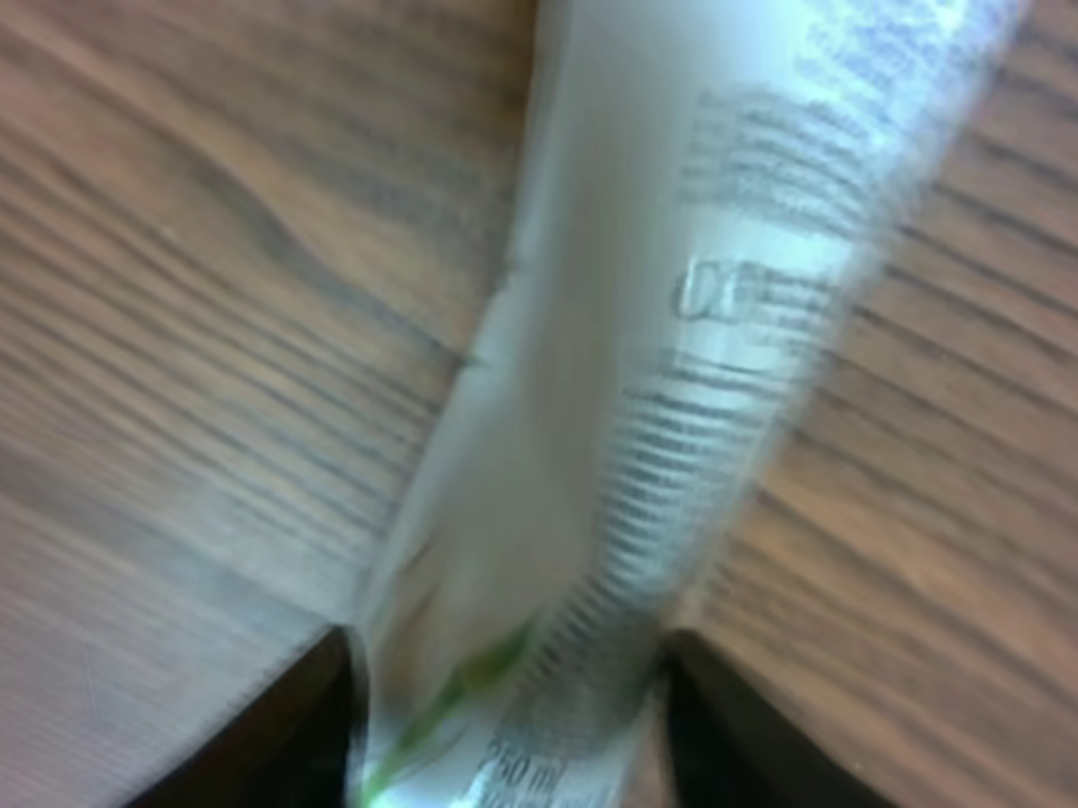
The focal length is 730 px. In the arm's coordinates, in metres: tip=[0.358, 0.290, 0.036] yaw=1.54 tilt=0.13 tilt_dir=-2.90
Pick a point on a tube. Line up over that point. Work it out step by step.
Tube: pixel (746, 120)
Spot straight below the gripper: (506, 667)
Offset right in the image: about 0.032 m
Offset up in the image: about 0.069 m
Image right, in the arm's axes = (cos(yaw), sin(yaw)) = (cos(1.54), sin(1.54)) = (0.031, 1.000)
Image up, in the arm's axes = (-sin(yaw), cos(yaw)) = (-1.000, 0.031)
Move = offset right * image right + offset up * image up = 0.032 * (0.031, 1.000) + 0.069 * (-1.000, 0.031) = (-0.068, 0.034) m
New position = tip + move = (0.358, 0.290) + (-0.068, 0.034) = (0.290, 0.324) m
Distance to move = sqrt((-0.068)^2 + 0.034^2) = 0.076 m
Already lined up (within 0.02 m)? 0.076 >= 0.02, so no
